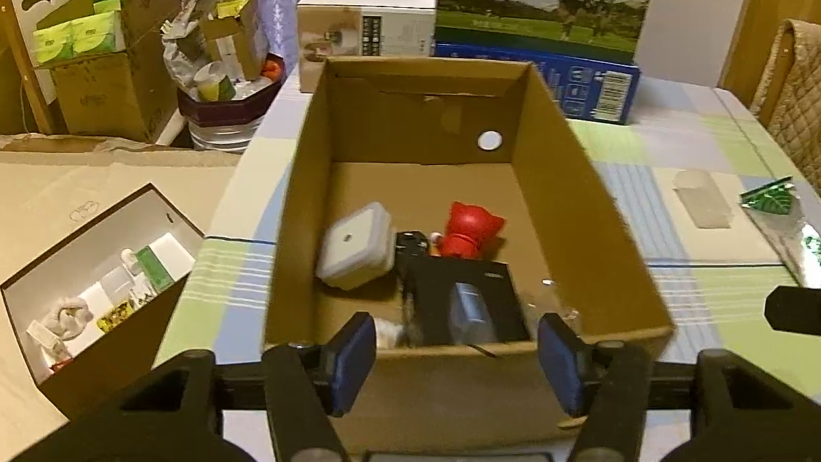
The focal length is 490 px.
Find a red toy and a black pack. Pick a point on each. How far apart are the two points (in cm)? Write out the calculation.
Red toy: pixel (469, 226), depth ≈ 41.2 cm
Black pack: pixel (439, 286), depth ≈ 33.9 cm
Gap in the image plane ≈ 4.5 cm
Depth gap = 41.2 − 33.9 = 7.3 cm
Total distance = √(gap in the image plane² + depth gap²) = √(4.5² + 7.3²) = 8.6 cm
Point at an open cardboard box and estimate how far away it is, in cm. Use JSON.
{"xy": [608, 249], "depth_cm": 31.2}
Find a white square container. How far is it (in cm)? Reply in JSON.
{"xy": [353, 245], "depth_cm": 36.8}
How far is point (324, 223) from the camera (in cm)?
44.5
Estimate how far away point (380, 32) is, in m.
0.57
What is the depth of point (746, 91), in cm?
82.0
